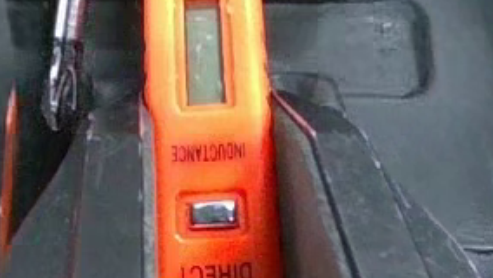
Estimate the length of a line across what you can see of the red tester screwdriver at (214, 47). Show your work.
Real size ≈ 1.5 cm
Opposite edges: (146, 51), (264, 45)
Size in pixels = √((264 − 146)² + (51 − 45)²) = 118 px
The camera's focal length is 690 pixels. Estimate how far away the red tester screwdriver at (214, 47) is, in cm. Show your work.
Distance from the camera = focal length × real size ÷ size in pixels = 690 × 1.5 ÷ 118 = 8.8 cm
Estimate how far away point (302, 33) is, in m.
0.119
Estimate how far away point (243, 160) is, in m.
0.084
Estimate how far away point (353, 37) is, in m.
0.119
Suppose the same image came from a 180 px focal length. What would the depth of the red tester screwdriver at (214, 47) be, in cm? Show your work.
Distance from the camera = focal length × real size ÷ size in pixels = 180 × 1.5 ÷ 118 = 2.3 cm
